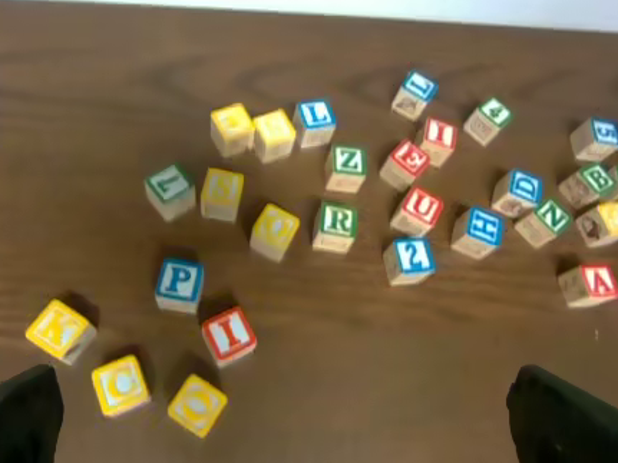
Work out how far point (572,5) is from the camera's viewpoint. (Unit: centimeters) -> 56.3
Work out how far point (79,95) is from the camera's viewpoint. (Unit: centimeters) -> 41.4
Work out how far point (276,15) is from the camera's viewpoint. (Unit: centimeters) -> 50.4
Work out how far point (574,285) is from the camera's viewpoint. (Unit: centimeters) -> 41.7
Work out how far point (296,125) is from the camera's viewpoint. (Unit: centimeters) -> 43.1
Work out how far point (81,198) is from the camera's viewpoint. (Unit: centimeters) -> 37.4
